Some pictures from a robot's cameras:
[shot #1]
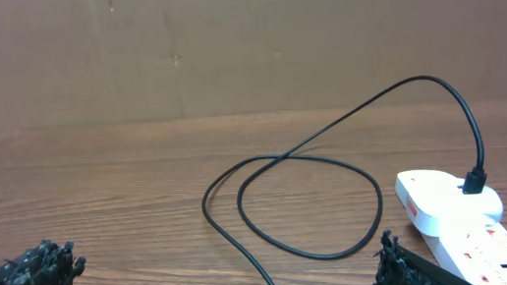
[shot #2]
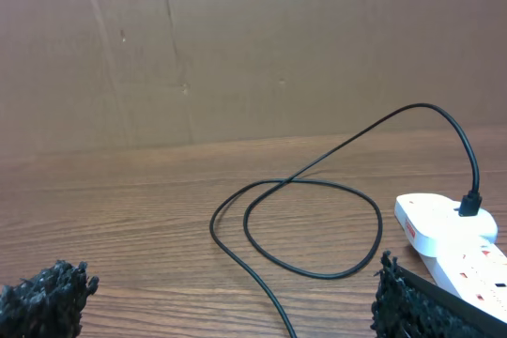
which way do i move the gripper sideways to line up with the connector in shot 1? right
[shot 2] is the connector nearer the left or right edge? right
